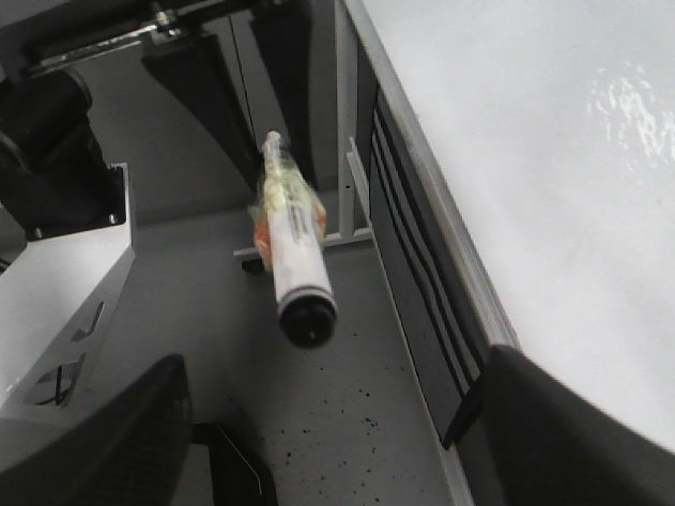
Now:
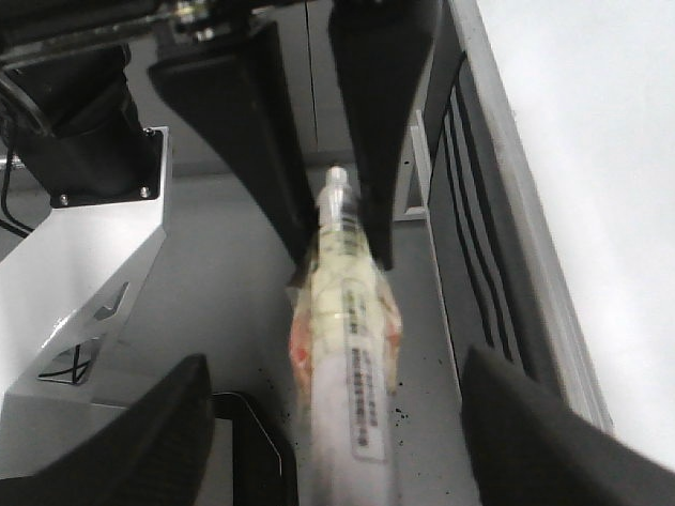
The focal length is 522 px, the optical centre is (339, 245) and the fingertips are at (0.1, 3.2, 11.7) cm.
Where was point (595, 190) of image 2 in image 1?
[482, 164]
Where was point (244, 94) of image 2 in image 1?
[203, 67]
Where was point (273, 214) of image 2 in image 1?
[232, 153]
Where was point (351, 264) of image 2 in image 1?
[286, 172]
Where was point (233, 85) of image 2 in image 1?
[196, 63]
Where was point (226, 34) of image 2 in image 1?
[186, 36]
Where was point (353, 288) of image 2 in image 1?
[289, 183]
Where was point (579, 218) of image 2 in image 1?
[474, 187]
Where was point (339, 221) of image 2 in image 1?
[277, 154]
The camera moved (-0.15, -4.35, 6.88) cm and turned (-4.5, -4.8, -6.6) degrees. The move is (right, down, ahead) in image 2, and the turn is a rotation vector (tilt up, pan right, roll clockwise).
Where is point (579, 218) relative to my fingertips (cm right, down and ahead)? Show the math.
In image 1: (474, 187)
Lens distortion: small
Without the rotation = (474, 187) rotated by (4.5, 4.8, 6.6) degrees = (532, 162)
Parallax in y = 162 - 218 = -56 px
Pixels from centre = 162 - 245 = -83 px
Depth = (focal length * move down - pixels from centre * move ahead) / parallax = (522 * (-4.35) - (-83) * 6.88) / (-56) = (-2270.7 - (-571.04)) / (-56) = -1699.66 / (-56) = 30.4 cm
Right of the camera ≈ 13.8 cm
Down from the camera ≈ -1.6 cm
From the fingertips = (right, down, depth) - fingertips = (13.8, -1.6, 30.4) - (0.1, 3.2, 11.7) = (13.7, -4.8, 18.7) cm
Between the fingers? no
